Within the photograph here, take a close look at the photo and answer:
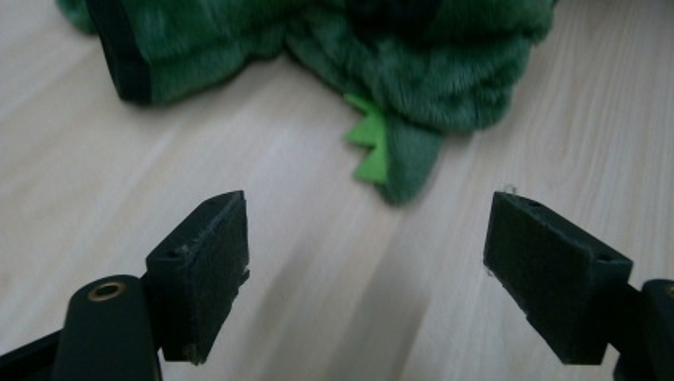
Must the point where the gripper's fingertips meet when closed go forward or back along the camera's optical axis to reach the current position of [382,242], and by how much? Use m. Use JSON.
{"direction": "forward", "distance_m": 0.022}

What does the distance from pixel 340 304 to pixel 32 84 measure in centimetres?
16.6

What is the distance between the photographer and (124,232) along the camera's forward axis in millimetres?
129

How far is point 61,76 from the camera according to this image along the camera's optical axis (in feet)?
0.514

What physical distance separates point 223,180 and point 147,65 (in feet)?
0.176

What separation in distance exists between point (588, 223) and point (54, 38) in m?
0.261

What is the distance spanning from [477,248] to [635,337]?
0.078 m

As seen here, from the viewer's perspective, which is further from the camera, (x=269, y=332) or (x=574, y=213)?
(x=574, y=213)

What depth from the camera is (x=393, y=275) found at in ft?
0.428

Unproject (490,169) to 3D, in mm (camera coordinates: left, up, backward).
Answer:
(-69, 10, -155)

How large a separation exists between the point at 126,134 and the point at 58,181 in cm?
3.1

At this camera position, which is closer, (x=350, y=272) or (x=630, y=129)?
(x=350, y=272)

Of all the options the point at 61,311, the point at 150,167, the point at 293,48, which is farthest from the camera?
the point at 293,48

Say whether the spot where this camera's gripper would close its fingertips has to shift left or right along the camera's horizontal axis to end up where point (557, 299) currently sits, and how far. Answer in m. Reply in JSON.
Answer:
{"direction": "right", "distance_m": 0.035}

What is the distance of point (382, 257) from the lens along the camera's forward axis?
0.133 meters

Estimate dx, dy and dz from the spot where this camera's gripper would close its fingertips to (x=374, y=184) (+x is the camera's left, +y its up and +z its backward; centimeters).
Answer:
(-0.6, 1.0, -3.3)

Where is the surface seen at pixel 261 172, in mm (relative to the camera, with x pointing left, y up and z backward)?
(32, 8, -144)

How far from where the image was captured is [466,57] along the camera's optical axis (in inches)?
5.34

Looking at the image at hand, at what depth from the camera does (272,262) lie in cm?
12.9

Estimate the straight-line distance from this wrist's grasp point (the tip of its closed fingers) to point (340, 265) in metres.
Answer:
0.028

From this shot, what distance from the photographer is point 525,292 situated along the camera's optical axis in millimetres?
80

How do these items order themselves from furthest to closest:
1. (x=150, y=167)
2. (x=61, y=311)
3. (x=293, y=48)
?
(x=293, y=48)
(x=150, y=167)
(x=61, y=311)

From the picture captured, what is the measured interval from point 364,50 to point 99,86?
0.121 metres

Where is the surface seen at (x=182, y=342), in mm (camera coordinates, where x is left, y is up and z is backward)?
(30, -29, -66)

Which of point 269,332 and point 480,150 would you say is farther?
point 480,150

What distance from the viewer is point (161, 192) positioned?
13.7cm

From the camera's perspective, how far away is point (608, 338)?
65 mm
